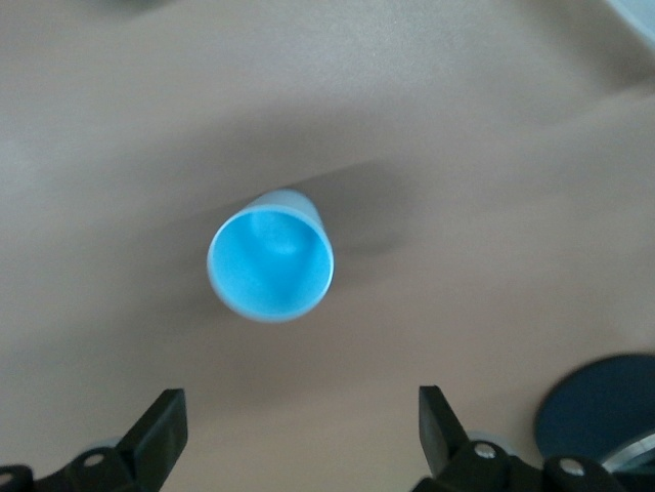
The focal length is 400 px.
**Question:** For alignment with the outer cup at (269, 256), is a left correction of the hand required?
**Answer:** yep

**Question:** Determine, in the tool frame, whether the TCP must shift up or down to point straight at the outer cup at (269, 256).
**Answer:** up

